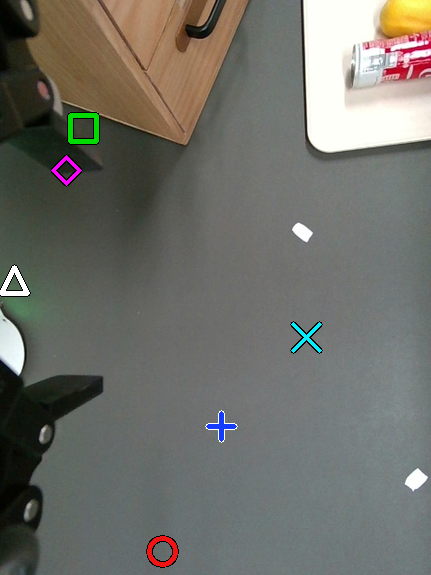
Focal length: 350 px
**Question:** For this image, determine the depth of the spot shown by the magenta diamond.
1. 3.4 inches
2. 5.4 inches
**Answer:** 2

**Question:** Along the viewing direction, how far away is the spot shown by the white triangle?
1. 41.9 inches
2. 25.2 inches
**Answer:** 2

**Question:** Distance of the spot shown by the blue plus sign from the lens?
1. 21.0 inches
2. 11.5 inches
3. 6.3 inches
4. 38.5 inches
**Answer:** 1

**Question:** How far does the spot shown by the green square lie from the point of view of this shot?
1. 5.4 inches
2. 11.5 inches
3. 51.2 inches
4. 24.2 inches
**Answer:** 4

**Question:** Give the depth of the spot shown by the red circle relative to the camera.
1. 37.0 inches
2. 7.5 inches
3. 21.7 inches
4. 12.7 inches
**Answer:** 3

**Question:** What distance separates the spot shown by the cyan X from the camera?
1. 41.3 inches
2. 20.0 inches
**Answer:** 2

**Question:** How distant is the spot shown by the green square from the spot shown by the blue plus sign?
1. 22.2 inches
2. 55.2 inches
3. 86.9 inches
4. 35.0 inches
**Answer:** 1

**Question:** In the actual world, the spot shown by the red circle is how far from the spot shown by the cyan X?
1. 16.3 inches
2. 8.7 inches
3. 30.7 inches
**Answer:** 1

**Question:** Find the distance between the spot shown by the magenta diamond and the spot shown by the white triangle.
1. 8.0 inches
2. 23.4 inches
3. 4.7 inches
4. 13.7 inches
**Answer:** 2

